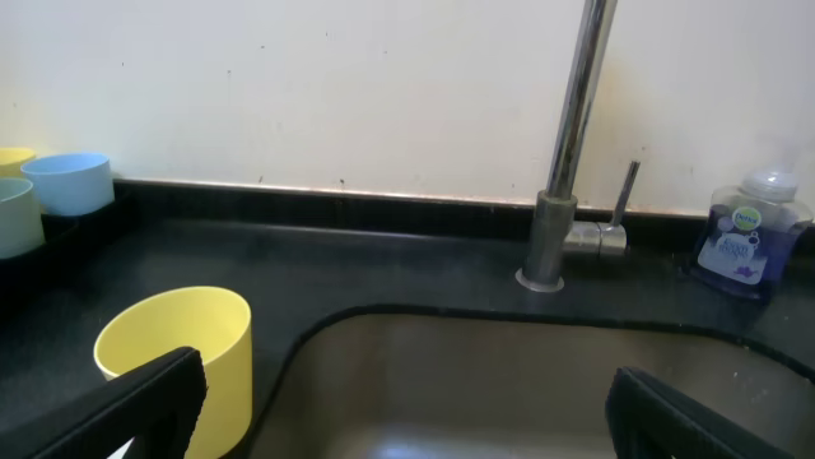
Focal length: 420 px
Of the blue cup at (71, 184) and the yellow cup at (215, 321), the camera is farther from the blue cup.
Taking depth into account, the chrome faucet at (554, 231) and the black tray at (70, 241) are 18.8 inches apart.
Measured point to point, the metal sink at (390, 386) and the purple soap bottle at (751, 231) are 15.1 inches apart.
